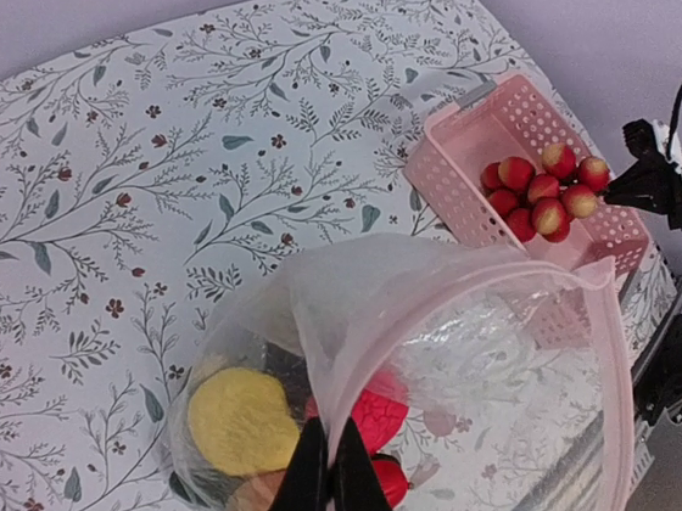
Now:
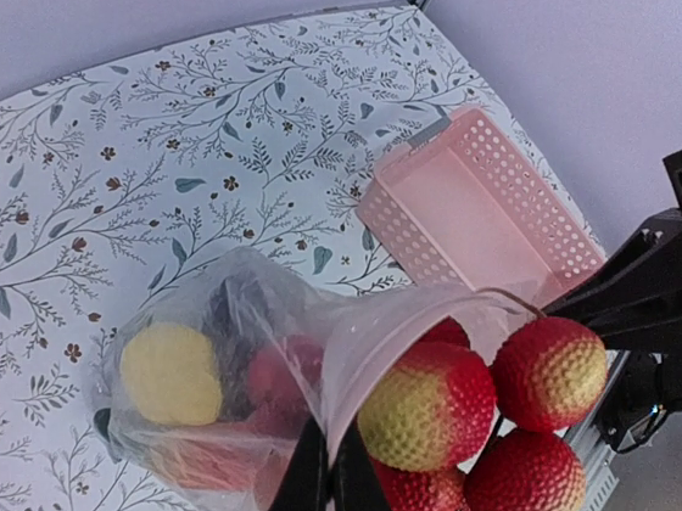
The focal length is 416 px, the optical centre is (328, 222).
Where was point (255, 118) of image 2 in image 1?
[301, 79]
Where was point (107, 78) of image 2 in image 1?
[151, 40]
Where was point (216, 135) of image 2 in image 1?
[262, 95]
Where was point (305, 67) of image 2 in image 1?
[349, 32]
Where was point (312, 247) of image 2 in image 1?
[360, 205]
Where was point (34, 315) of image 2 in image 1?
[76, 271]
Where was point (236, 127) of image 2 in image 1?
[283, 87]
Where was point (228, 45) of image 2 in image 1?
[272, 10]
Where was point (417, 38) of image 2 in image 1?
[458, 8]
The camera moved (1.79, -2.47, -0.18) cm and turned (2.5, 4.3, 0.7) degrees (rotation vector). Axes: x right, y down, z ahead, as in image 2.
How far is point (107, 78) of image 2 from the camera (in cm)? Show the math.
Same point in image 1: (151, 40)
Lens distortion: too large to triangulate
Depth ≈ 44.3 cm
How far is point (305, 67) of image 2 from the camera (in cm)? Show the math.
Same point in image 1: (349, 32)
Lens distortion: too large to triangulate
Depth ≈ 54.5 cm
